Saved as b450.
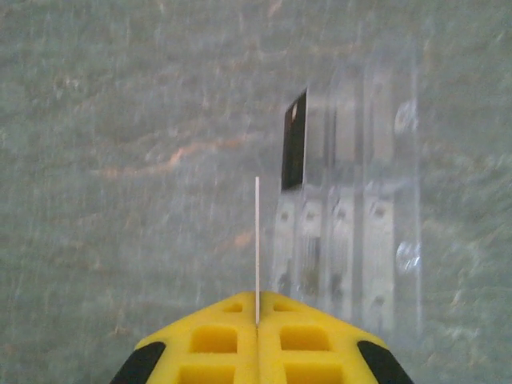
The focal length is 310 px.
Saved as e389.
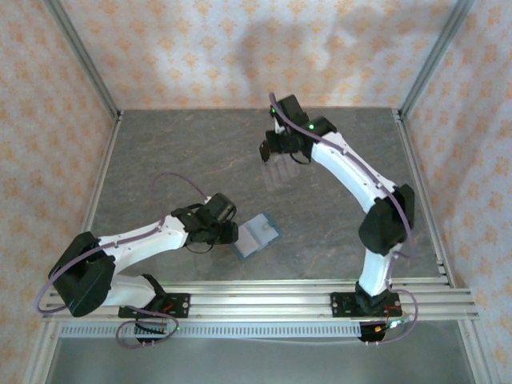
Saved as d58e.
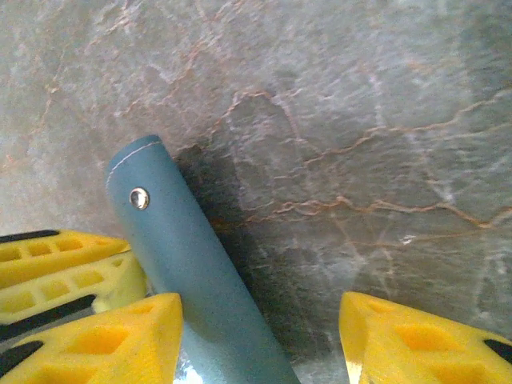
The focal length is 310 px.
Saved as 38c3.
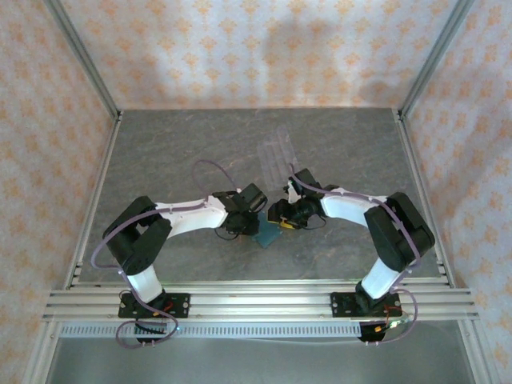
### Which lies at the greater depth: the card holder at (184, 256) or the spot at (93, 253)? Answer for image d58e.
It's the spot at (93, 253).

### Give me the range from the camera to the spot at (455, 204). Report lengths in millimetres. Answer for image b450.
Looks like 281 mm.

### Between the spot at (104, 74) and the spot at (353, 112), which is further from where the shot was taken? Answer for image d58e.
It's the spot at (104, 74).

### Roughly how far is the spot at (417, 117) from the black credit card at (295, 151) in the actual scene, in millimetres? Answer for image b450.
Looks like 128 mm.

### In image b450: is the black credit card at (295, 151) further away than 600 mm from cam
No

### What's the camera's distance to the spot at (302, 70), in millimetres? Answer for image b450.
I'd estimate 328 mm.

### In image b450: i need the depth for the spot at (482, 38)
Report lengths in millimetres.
Somewhere near 305 mm.

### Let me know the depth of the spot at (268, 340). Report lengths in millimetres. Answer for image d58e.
Its depth is about 96 mm.

